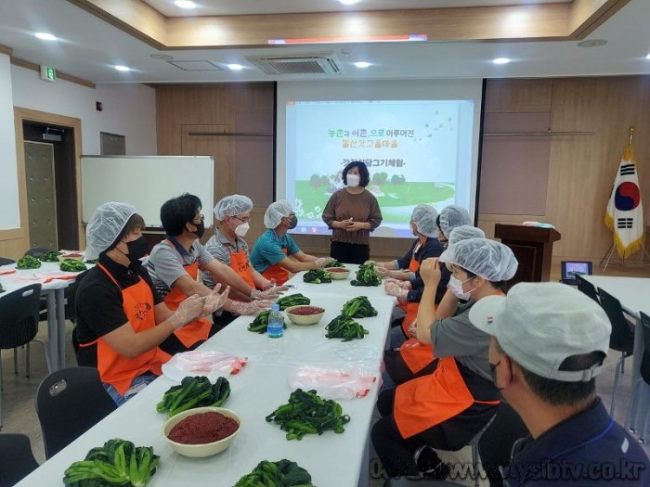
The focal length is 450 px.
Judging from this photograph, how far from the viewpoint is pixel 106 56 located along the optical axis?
495 centimetres

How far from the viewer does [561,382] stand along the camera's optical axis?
938 mm

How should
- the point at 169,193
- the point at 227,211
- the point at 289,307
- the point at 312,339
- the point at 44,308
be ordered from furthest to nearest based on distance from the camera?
1. the point at 169,193
2. the point at 44,308
3. the point at 227,211
4. the point at 289,307
5. the point at 312,339

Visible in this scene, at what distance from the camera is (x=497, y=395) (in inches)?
71.1

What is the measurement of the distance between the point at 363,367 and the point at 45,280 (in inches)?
103

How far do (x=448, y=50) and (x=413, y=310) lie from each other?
291cm

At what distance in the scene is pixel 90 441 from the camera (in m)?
1.29

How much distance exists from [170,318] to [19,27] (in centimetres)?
369

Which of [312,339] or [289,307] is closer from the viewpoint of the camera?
[312,339]

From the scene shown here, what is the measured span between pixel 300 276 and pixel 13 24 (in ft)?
11.1

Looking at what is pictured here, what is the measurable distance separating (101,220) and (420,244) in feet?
7.38

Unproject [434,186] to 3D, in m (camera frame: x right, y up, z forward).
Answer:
(1.50, 0.78, 6.25)

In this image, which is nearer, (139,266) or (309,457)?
(309,457)

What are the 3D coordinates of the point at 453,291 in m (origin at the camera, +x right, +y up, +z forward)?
(0.59, -0.22, 2.09)

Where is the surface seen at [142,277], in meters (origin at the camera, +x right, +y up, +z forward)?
(-0.87, -0.16, 2.17)

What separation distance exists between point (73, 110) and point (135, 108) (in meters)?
1.24

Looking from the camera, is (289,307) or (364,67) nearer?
(289,307)

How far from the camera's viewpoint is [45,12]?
12.0ft

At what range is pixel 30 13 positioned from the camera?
3.71 metres

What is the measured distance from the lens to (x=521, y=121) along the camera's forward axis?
21.7 feet

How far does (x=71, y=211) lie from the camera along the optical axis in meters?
6.30

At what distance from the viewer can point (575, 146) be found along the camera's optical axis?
6570mm

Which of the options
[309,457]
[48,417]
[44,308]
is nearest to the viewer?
[309,457]
